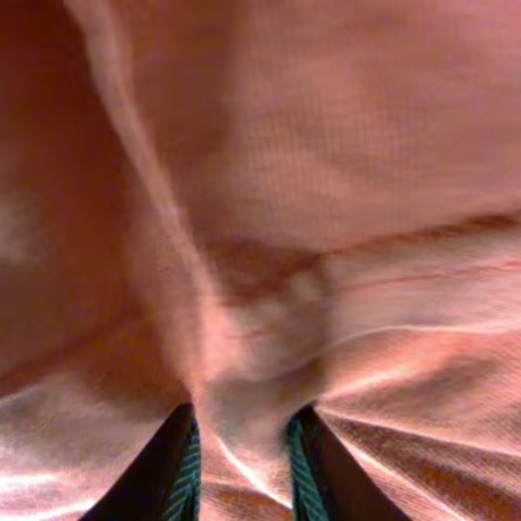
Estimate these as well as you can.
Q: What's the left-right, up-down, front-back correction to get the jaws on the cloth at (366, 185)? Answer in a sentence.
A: In gripper coordinates, the offset from the fingertips to the cloth is 2.0 cm right, 4.9 cm up and 0.4 cm forward.
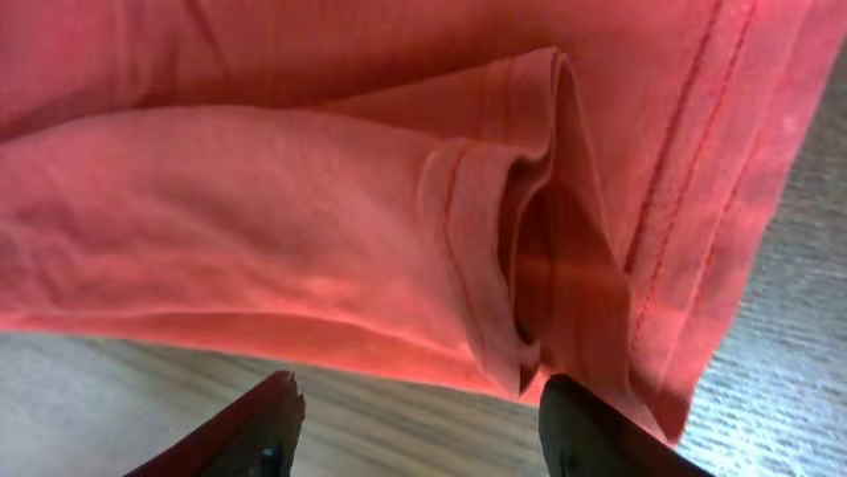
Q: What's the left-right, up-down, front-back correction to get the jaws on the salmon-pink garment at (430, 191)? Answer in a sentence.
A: In gripper coordinates, the offset from the fingertips to the salmon-pink garment is 0.2 cm right, 4.1 cm up and 1.9 cm forward.
